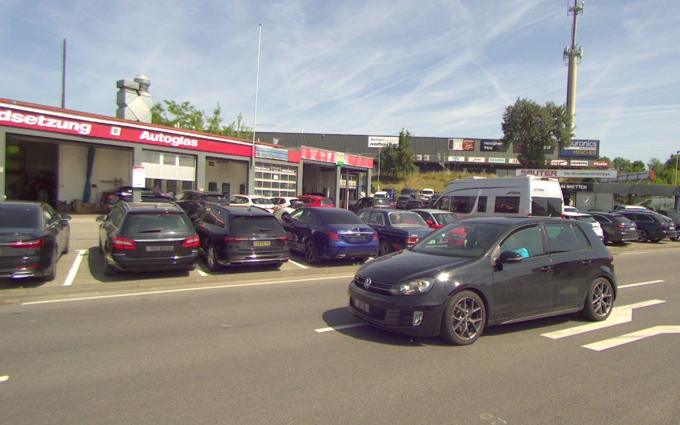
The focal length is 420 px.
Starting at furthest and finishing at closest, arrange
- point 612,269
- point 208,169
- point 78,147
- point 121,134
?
point 208,169
point 78,147
point 121,134
point 612,269

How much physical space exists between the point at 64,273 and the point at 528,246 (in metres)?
8.82

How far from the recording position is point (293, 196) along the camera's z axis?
83.4ft

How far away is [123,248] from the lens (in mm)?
8330

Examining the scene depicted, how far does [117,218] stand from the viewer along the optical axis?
8.51 metres

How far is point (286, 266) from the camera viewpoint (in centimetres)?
981

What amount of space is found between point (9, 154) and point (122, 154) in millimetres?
12462

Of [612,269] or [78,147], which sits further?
[78,147]

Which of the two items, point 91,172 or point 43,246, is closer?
point 43,246

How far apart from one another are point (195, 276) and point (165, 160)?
2040cm

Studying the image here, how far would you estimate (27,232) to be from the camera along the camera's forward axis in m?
7.65

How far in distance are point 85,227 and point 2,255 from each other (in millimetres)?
10289

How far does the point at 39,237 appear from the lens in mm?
7763

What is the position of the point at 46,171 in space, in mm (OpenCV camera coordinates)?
(-21293, -2849, 30821)

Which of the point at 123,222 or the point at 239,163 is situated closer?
the point at 123,222

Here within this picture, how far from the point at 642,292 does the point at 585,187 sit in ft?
101

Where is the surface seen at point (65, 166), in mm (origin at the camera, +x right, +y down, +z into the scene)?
(-15898, -2544, 24652)

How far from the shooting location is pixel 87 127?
65.1 feet

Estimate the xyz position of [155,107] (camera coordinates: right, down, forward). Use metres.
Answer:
(-18.95, -10.31, 43.39)

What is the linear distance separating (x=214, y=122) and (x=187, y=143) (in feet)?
82.5

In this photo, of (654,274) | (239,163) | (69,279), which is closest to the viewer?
(69,279)

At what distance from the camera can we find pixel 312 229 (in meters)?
11.1

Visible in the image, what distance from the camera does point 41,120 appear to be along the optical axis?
60.6 feet
